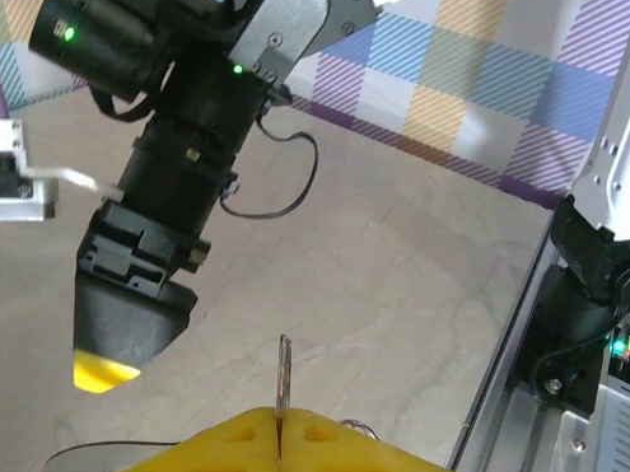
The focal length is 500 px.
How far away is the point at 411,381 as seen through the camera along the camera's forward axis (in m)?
0.436

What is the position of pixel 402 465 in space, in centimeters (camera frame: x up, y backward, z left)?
(-3.2, -7.0, -1.2)

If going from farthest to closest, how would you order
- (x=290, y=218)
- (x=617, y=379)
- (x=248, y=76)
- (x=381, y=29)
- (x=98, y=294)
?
(x=381, y=29) > (x=290, y=218) > (x=617, y=379) > (x=248, y=76) > (x=98, y=294)

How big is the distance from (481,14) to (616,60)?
0.589ft

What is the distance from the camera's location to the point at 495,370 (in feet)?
1.515

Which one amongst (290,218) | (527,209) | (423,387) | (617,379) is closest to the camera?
(423,387)

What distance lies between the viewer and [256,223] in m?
0.575

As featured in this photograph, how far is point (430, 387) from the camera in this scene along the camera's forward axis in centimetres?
43.4

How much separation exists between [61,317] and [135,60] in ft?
0.914

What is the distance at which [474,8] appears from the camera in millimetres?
713

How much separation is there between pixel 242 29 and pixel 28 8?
63.3cm

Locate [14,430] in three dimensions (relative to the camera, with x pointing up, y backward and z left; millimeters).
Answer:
(-140, -336, 215)

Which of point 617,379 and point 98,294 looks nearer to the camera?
point 98,294

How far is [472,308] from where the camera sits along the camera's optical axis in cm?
52.2

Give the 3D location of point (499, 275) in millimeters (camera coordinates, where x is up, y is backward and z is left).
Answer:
(-44, -573, -205)

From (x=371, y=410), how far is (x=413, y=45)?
58.0cm

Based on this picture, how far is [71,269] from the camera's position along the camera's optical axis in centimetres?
47.0

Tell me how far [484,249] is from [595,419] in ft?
0.735

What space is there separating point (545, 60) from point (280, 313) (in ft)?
1.684

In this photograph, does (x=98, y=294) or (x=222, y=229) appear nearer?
(x=98, y=294)

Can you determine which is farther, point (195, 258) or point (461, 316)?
point (461, 316)

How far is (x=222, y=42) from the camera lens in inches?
9.42

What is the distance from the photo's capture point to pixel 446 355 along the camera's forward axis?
0.466m
